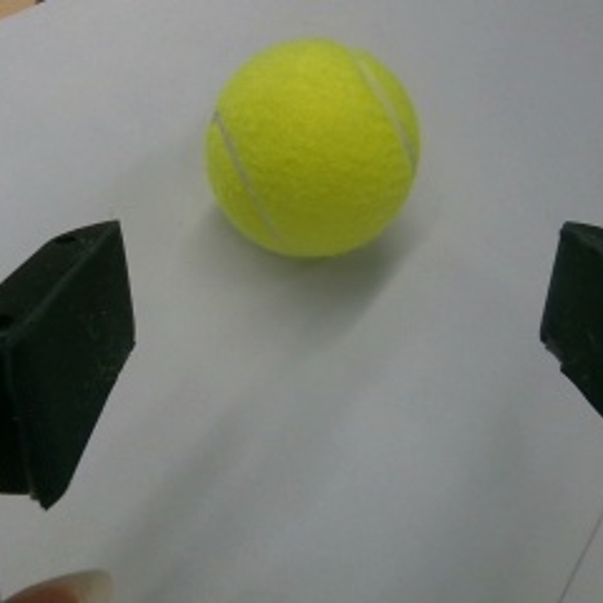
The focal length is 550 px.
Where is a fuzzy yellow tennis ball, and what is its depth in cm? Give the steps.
Position in the image: (312, 131)
Edges: (312, 41), (312, 255)
Apparent span = 255 - 41 = 214 px
Physical span: about 6.0 cm
Depth = focal length * physical span / apparent span = 550 * 6.0 / 214 = 15.4 cm
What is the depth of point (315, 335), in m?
0.177
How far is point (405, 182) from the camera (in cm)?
16.2
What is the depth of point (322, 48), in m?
0.151
